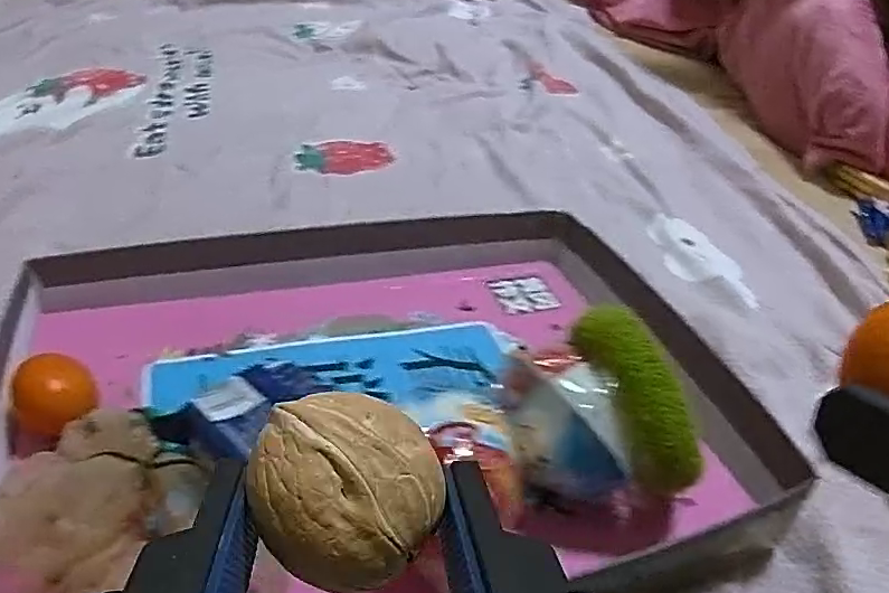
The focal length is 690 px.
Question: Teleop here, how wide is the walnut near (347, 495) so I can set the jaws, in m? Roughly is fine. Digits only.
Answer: 0.03

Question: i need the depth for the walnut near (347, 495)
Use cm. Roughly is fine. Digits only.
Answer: 10

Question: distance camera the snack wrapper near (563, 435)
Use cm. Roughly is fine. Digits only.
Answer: 22

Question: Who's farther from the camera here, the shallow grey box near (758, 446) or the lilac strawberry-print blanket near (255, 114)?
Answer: lilac strawberry-print blanket

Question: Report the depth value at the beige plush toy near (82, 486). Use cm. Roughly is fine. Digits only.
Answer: 19

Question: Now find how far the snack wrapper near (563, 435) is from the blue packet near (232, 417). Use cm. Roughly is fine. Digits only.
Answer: 12

